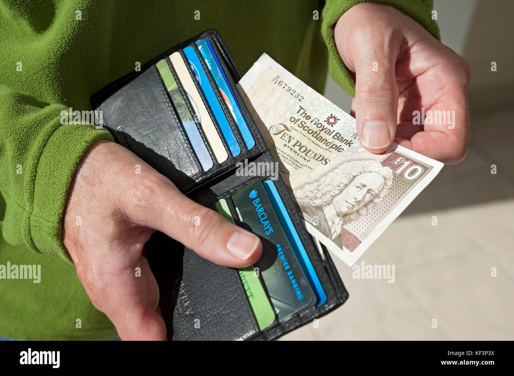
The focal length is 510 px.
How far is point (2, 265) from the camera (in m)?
0.356
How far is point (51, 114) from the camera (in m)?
0.308
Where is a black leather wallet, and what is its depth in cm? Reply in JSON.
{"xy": [173, 157], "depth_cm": 33.5}
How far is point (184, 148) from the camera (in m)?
0.335
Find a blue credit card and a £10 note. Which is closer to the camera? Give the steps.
Blue credit card: at (274, 252), depth ≈ 30.1 cm
£10 note: at (330, 161), depth ≈ 35.8 cm
Compare the depths: 30.1 < 35.8
Answer: blue credit card
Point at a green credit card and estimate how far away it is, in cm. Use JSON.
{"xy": [252, 282], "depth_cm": 29.9}
